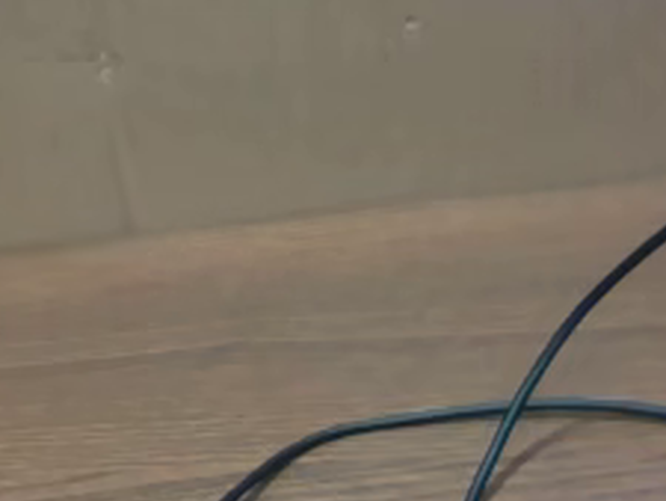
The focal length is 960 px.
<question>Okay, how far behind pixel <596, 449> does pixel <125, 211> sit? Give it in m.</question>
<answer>0.235 meters.</answer>
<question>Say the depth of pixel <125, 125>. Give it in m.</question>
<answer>It's about 0.615 meters away.</answer>
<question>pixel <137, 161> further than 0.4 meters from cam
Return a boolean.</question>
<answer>true</answer>
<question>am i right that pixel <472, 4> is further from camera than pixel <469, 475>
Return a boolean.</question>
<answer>true</answer>
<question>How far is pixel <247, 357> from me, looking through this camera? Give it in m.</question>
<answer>Roughly 0.489 meters.</answer>
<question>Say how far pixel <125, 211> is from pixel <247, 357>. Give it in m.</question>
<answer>About 0.195 meters apart.</answer>
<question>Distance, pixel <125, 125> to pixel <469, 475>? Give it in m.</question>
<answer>My estimate is 0.334 meters.</answer>
